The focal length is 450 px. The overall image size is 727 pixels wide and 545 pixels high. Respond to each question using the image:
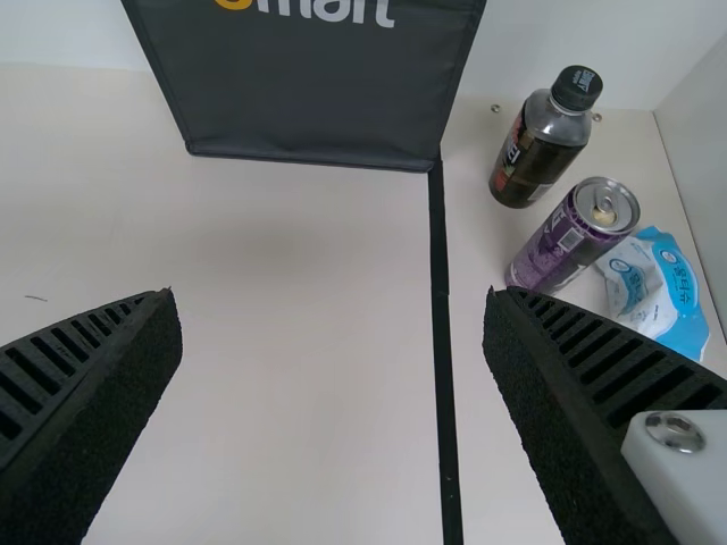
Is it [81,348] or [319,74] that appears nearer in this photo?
[81,348]

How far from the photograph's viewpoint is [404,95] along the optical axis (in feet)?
1.480

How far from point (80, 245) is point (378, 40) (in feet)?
1.214

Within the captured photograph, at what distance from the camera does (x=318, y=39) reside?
398 mm

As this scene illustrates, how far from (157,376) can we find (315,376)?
0.339m

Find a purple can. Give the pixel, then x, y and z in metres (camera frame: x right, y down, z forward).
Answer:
(571, 237), at (0.170, -0.028, 0.365)

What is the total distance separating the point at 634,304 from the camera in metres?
0.439

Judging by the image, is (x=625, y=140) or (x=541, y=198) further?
(x=625, y=140)

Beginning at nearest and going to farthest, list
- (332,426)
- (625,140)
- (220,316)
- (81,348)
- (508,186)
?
(81,348), (332,426), (220,316), (508,186), (625,140)

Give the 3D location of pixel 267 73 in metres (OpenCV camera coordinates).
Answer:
(-0.094, -0.194, 0.433)

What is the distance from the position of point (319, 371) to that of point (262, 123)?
0.909 feet

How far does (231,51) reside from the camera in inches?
16.29

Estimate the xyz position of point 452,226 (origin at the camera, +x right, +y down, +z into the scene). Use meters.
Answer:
(0.101, -0.052, 0.514)

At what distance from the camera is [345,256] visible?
48.8 cm

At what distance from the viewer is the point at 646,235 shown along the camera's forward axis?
49.2 centimetres

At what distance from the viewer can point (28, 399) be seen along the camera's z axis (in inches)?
2.90

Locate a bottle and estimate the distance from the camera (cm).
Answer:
(544, 141), 42.9 cm

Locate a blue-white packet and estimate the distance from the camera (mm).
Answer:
[660,293], 415 mm

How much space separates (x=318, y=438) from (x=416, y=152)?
332 millimetres

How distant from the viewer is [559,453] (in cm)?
7.4
